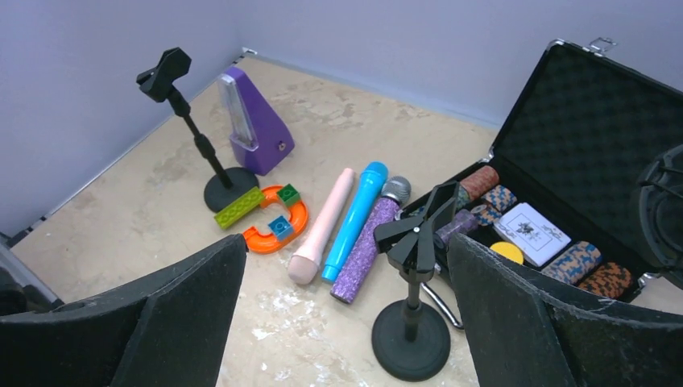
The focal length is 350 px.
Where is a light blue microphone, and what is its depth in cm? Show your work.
Pixel: (373, 176)
Edges: (323, 280), (380, 163)
Size in pixels = √((380 − 323)² + (280 − 163)²) = 130 px
True size ≈ 23.1 cm
Depth = focal length × true size / size in pixels = 350 × 23.1 / 130 = 62.2 cm
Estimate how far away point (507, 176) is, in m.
0.599
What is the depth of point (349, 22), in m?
0.768
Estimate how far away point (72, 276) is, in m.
0.629
